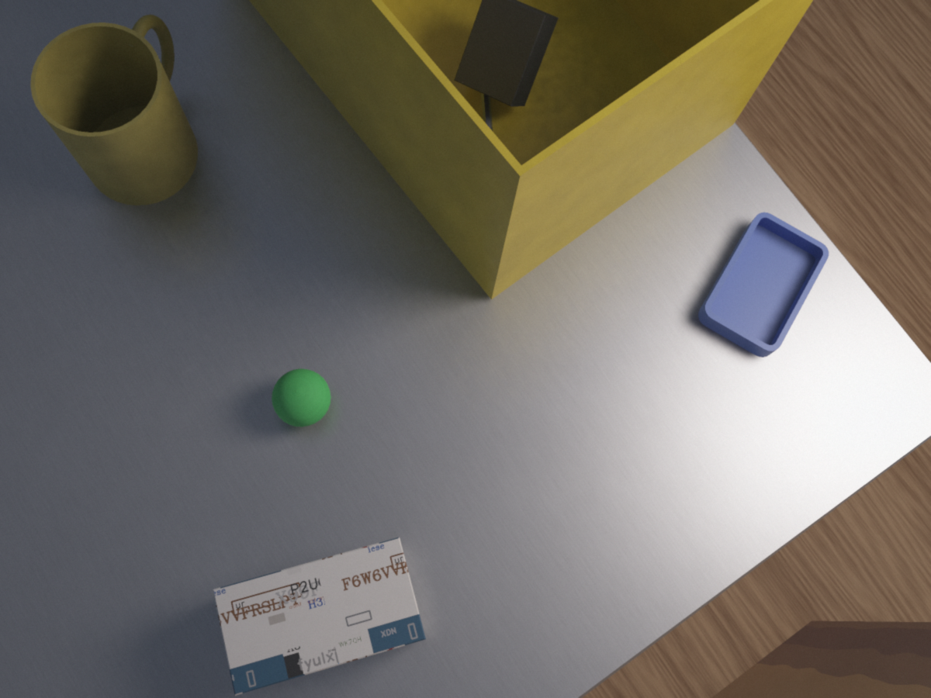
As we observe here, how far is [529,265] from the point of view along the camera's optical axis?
743 mm

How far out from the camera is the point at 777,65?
5.198 feet

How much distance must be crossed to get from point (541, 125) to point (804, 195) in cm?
87.2

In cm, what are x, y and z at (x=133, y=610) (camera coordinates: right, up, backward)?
(-23.6, -18.6, -67.9)

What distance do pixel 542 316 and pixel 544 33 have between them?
0.723 feet

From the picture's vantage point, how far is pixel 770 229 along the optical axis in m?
0.776

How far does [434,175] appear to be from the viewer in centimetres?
67.9

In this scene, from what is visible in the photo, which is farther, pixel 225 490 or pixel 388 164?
pixel 388 164

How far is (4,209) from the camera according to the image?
0.755m

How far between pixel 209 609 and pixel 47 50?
410 millimetres

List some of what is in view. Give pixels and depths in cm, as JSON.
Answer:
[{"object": "mug", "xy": [109, 96], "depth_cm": 75.6}, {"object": "box", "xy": [317, 615], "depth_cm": 61.7}]

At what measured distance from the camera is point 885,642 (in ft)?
3.491

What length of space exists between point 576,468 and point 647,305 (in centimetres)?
14.3

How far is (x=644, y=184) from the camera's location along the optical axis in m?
0.772

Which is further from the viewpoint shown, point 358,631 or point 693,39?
point 693,39

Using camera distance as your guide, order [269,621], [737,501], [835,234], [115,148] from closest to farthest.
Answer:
[269,621]
[115,148]
[737,501]
[835,234]

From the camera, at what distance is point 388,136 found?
716 mm

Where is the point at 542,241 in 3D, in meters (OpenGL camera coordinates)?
(0.057, 0.079, -0.707)
